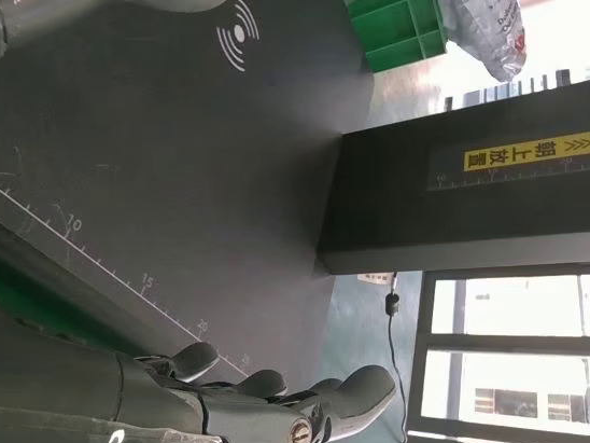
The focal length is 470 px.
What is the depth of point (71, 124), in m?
0.206
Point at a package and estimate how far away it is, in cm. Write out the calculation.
Pixel: (481, 22)
Edges: (453, 40), (524, 40)
Size in the image = 524 − 453 = 71 px
Physical size ≈ 7.7 cm
Distance from the camera = focal length × physical size / size in the image = 470 × 7.7 / 71 = 51.0 cm
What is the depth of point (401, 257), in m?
0.375
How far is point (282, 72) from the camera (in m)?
0.376
